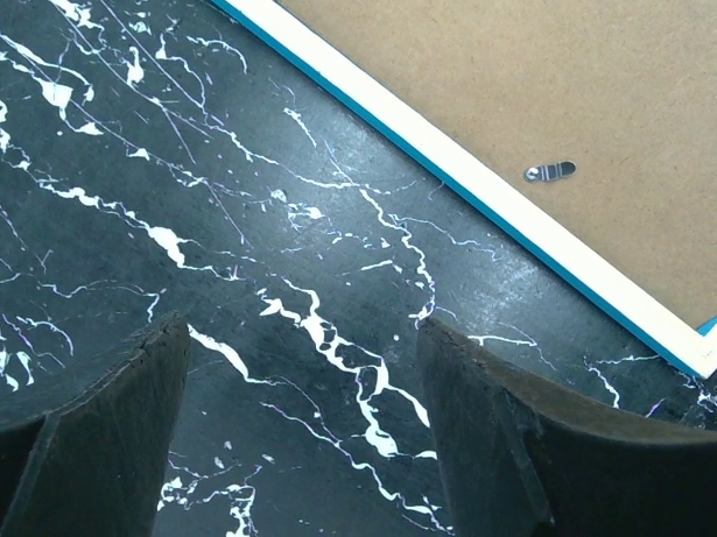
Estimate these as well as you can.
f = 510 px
What advance is still needed to bring the fingertips level with the brown backing board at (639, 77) (centimeters)?
Roughly 14 cm.
Find the left/right offset of the brown backing board relative to the tips of the gripper. In centimeters, please.
Right 16 cm.
